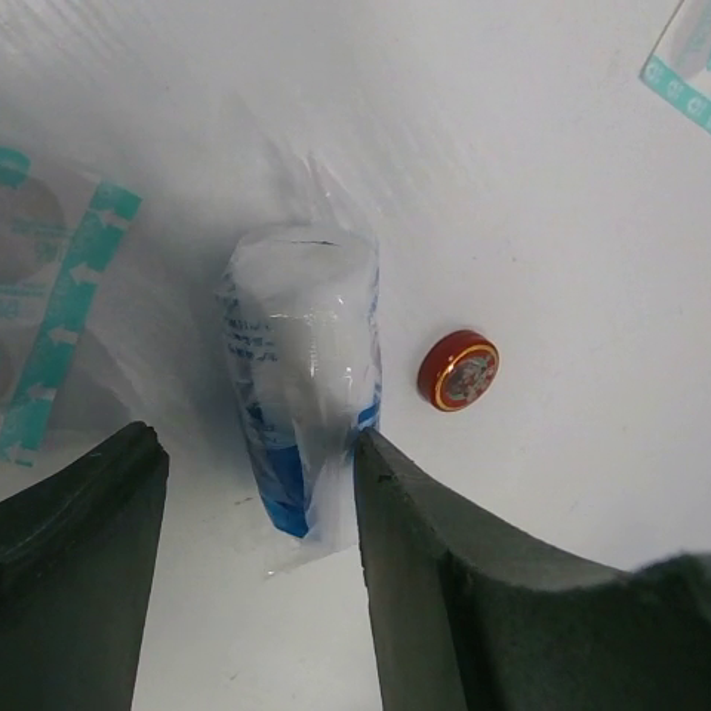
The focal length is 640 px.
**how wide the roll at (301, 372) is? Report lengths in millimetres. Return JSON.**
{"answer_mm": 34}

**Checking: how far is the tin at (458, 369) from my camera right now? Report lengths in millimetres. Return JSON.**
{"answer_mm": 191}

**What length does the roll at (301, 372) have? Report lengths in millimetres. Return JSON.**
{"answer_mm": 79}

